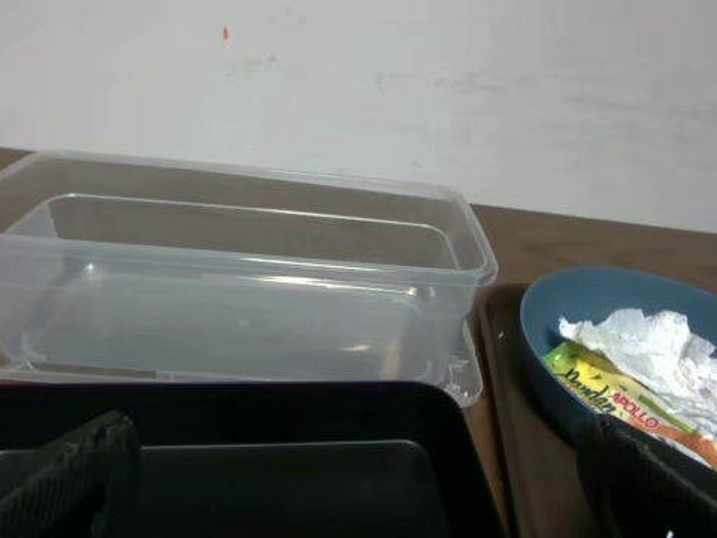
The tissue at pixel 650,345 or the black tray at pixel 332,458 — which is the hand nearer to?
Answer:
The black tray
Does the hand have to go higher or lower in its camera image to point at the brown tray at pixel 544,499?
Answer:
Down
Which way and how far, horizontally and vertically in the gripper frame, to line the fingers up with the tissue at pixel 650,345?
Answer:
Right by 21.1 cm, down by 13.0 cm
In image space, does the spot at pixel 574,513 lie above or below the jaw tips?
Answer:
Below
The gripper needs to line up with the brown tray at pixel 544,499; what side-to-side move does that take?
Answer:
Right by 10.4 cm
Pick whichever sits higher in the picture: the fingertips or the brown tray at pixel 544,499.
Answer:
The fingertips
